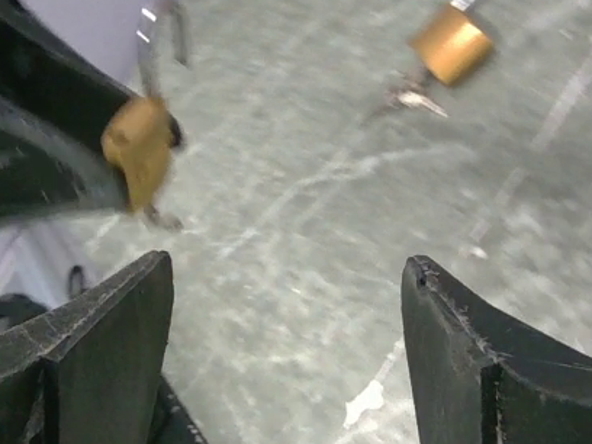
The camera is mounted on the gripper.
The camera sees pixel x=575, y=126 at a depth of 401mm.
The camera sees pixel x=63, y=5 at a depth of 707mm.
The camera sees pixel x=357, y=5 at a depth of 556mm.
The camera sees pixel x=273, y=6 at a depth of 629mm.
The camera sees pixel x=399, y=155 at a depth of 484mm.
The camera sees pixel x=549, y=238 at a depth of 394mm.
